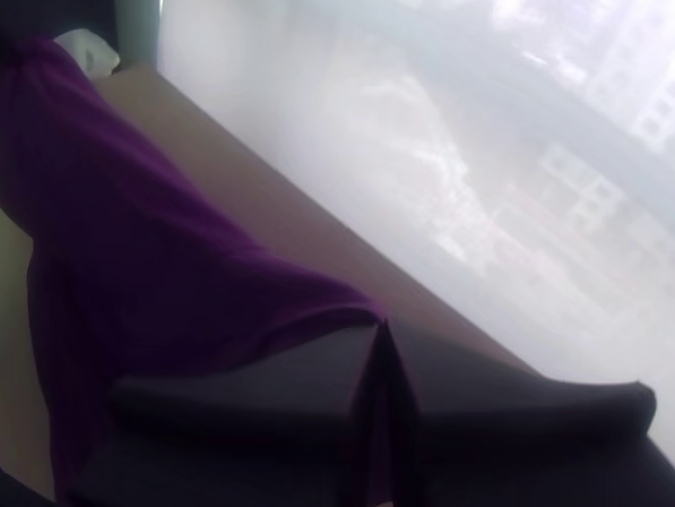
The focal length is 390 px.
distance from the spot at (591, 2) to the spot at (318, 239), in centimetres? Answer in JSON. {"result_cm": 47.1}
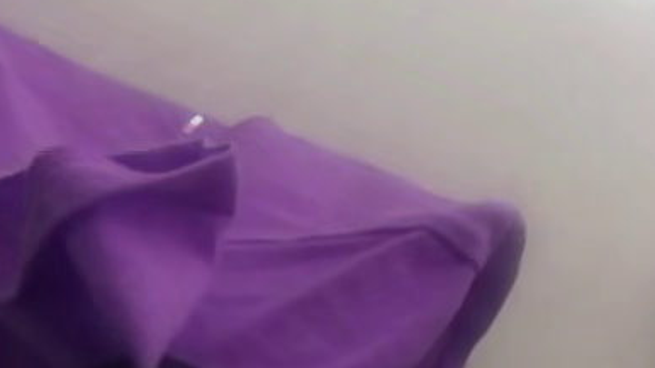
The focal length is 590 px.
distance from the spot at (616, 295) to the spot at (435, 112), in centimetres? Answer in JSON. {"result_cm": 12.2}
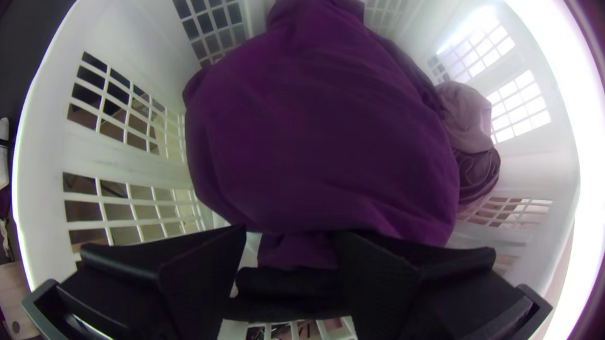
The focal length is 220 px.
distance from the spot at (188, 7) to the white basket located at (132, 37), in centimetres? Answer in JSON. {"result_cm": 7.7}
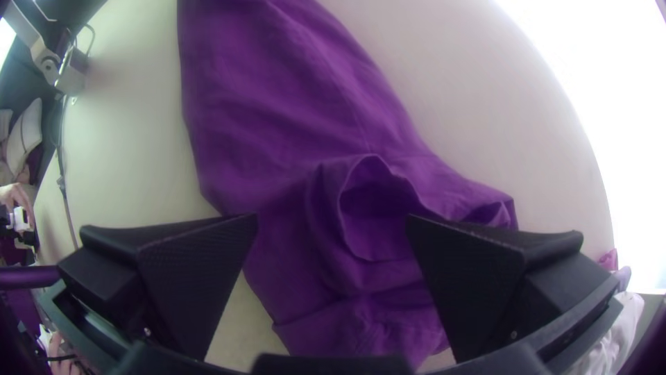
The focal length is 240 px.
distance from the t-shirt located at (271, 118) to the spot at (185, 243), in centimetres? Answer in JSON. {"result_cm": 11.9}
